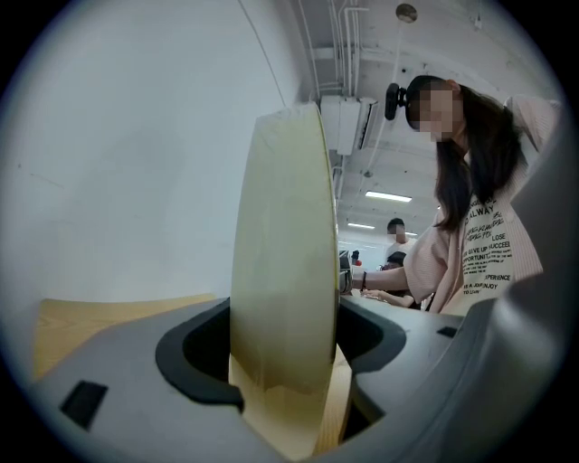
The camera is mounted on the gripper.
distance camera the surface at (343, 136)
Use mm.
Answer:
Along the camera's viewing axis, the surface at (343, 136) is 1683 millimetres out.
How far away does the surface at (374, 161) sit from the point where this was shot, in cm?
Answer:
The z-distance from the camera to the surface at (374, 161) is 279 centimetres.
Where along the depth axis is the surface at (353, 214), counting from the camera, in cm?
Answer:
The distance between the lens and the surface at (353, 214) is 536 centimetres.
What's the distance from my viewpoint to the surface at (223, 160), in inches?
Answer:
Measured from the camera, the surface at (223, 160) is 20 inches away.
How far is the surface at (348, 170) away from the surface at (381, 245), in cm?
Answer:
In the real scene, the surface at (348, 170) and the surface at (381, 245) are separated by 394 centimetres, point to point.
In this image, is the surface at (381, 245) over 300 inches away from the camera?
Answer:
Nope
